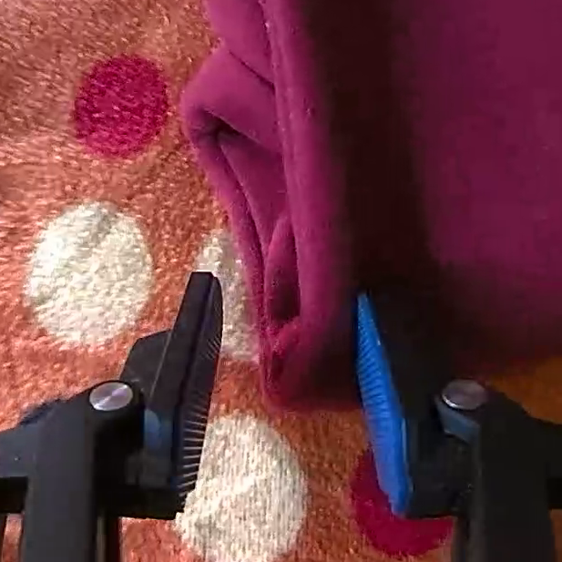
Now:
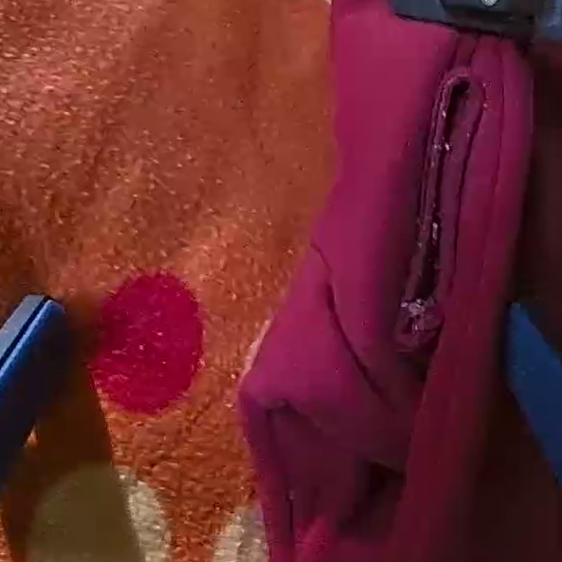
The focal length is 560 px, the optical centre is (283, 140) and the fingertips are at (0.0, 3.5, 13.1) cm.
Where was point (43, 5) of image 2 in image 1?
out of view
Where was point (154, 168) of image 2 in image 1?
out of view
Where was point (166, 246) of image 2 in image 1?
[126, 35]
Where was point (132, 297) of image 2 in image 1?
[105, 74]
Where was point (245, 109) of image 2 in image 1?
out of view
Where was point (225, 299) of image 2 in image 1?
[183, 63]
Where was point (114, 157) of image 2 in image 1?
out of view
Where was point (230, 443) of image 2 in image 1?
[200, 173]
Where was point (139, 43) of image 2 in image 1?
out of view
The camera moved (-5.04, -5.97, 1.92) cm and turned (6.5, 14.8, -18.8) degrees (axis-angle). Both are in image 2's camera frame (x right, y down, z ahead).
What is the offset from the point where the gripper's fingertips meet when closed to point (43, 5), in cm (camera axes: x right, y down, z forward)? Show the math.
In image 1: out of view, so can't triangulate
Estimated depth ~ 13.0 cm
Right of the camera ~ -6.1 cm
Down from the camera ~ -3.4 cm
From the fingertips = (right, down, depth) - fingertips = (-6.1, -3.4, 13.0) - (0.0, 3.5, 13.1) = (-6.1, -6.9, -0.1) cm
Between the fingers? no
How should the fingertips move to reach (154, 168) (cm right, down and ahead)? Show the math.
In image 1: out of view, so can't triangulate
Estimated depth ~ 13.5 cm
Right of the camera = (x - centre x) * depth / focal length = (154 - 283) * 13.5 / 560 = -3.1 cm
Down from the camera = (y - centre y) * depth / focal length = (168 - 140) * 13.5 / 560 = 0.7 cm
From the fingertips = (right, down, depth) - fingertips = (-3.1, 0.7, 13.5) - (0.0, 3.5, 13.1) = (-3.1, -2.8, 0.4) cm
Between the fingers? no
